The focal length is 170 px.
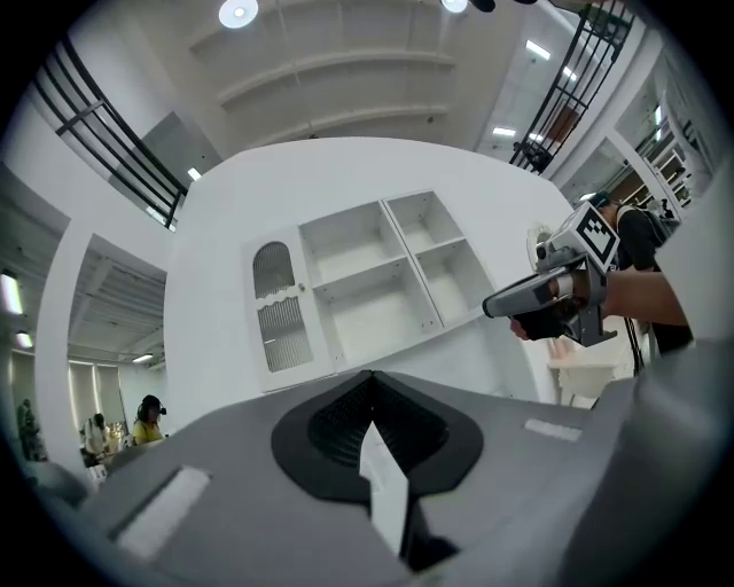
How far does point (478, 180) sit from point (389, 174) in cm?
72.1

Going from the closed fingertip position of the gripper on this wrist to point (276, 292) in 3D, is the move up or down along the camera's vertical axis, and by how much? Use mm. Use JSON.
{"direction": "up", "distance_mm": 45}

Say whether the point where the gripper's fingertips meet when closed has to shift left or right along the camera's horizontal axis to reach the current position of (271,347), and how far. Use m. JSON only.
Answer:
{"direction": "left", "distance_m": 0.362}

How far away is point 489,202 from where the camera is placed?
1022mm

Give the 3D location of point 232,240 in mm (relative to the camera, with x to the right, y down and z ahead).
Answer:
(-931, -345, 977)

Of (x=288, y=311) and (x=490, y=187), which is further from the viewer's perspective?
(x=490, y=187)

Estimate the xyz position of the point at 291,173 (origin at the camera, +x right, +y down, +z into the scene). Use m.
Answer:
(-0.606, -0.925, 1.147)

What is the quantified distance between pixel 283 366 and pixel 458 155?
1.944 meters

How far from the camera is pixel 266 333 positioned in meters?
0.578

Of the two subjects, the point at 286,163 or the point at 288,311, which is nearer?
the point at 288,311

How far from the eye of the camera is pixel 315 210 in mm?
1008

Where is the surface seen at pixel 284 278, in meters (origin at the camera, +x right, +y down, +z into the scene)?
(-0.327, -0.049, 0.636)

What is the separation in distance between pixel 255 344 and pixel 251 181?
55.12 inches

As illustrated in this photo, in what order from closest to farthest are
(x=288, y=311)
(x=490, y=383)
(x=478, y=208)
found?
(x=288, y=311)
(x=490, y=383)
(x=478, y=208)

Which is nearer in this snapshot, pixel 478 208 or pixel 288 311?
pixel 288 311

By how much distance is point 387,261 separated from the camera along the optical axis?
65.6cm

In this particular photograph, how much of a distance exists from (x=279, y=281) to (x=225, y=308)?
54.9 centimetres

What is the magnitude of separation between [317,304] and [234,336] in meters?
0.615

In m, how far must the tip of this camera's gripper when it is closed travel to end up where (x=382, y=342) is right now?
0.704

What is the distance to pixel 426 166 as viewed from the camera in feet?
3.711

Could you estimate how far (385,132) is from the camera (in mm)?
3060

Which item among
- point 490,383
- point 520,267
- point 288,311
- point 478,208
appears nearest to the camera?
point 288,311

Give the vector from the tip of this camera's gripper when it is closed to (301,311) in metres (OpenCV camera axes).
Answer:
(-0.249, 0.020, 0.480)

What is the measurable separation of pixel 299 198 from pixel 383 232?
0.660m

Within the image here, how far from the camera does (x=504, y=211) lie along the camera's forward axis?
100.0 cm

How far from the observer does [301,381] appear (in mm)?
522

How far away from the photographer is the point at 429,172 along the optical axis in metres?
1.108
